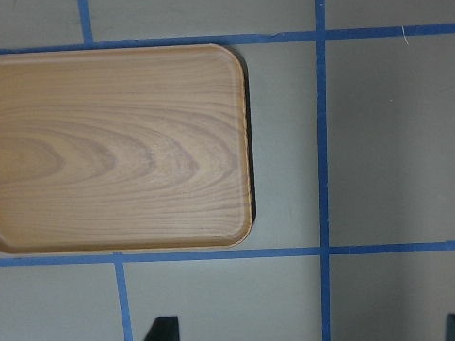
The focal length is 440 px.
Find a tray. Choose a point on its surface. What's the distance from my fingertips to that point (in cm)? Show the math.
Where the fingertips would meet: pixel (309, 325), depth ≈ 16.0 cm
Tray: pixel (108, 149), depth ≈ 47.8 cm
Ahead = object depth − fingertip depth = 47.8 − 16.0 = 31.8 cm
Right of the fingertips ≈ -19.7 cm
Down from the fingertips ≈ -7.8 cm
Total distance = √(ahead² + right² + down²) = √(31.8² + (-19.7)² + (-7.8)²) = 38.2 cm
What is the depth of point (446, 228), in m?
0.494
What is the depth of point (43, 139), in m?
0.477
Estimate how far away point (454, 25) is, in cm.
44.5
